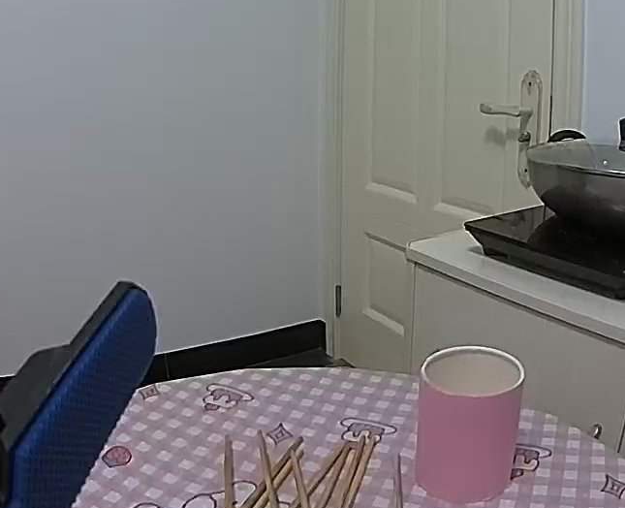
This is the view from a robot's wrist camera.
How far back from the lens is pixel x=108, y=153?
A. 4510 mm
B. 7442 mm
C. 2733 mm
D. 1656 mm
D
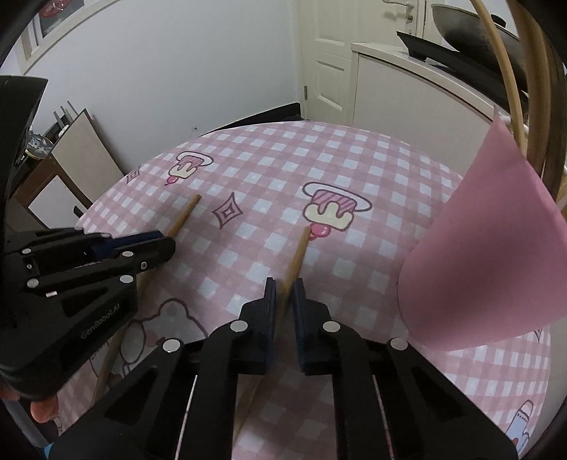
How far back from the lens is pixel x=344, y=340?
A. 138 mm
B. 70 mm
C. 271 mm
B
